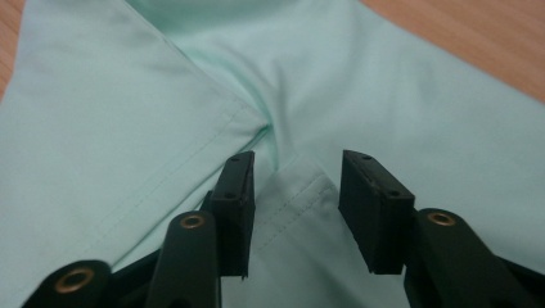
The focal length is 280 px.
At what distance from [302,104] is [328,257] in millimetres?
70

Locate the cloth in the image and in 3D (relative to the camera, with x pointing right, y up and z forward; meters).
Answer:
[384,96], at (0.053, 0.027, 0.131)

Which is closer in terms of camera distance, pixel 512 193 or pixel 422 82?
pixel 512 193

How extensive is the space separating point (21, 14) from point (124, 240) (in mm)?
146

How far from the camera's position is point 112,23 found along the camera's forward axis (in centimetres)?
14.6

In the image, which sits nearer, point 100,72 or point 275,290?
point 275,290

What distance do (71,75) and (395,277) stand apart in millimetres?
167

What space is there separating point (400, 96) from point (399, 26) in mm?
47

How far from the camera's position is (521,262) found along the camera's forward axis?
9.8 centimetres

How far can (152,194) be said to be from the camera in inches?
4.56

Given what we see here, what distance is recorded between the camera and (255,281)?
10.2cm

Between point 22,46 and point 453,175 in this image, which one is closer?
point 453,175

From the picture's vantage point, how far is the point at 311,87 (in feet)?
0.437

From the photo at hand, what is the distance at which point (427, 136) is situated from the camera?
0.404ft

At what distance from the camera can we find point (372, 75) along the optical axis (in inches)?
5.32

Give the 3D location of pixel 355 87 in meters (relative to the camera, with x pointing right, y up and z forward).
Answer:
(0.040, 0.031, 0.133)

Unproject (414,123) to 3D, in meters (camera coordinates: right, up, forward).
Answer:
(0.064, 0.014, 0.126)

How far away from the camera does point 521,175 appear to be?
0.381ft
